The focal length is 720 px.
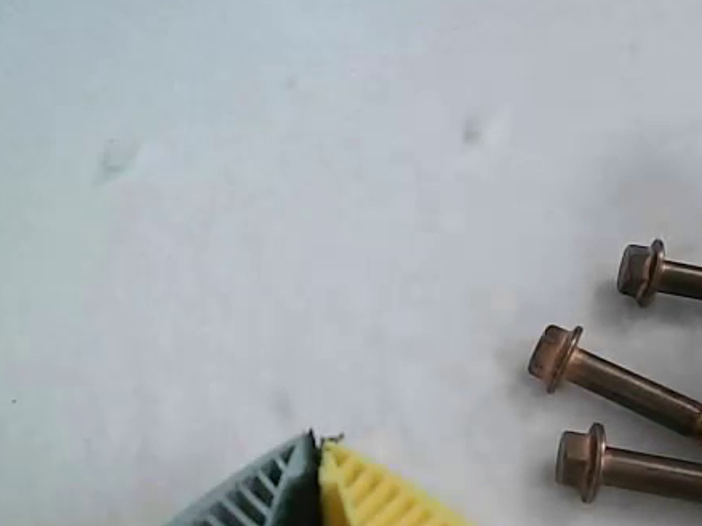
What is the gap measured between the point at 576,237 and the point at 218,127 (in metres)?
0.147

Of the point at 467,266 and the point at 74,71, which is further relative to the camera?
the point at 74,71

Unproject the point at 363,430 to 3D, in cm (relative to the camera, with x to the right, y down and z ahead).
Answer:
(0.4, 4.9, 20.7)

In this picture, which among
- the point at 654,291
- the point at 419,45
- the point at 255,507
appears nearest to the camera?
the point at 255,507

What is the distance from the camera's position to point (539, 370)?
0.200m

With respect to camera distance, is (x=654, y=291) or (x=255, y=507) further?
(x=654, y=291)

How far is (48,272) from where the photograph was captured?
0.871 ft

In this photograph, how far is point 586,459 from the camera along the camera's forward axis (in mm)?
177

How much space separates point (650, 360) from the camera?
7.98 inches

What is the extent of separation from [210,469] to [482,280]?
0.102m

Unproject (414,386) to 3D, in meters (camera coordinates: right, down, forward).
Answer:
(0.019, 0.037, 0.212)

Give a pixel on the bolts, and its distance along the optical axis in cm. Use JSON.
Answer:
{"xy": [666, 405], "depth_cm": 18.5}

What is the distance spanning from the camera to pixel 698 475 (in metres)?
0.173

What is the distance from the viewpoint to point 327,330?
0.229m

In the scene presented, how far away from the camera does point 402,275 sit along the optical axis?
0.236m

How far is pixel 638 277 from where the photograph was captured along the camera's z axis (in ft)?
0.685

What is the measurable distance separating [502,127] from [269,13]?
13.0cm

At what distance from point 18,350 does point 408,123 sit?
16.1 cm
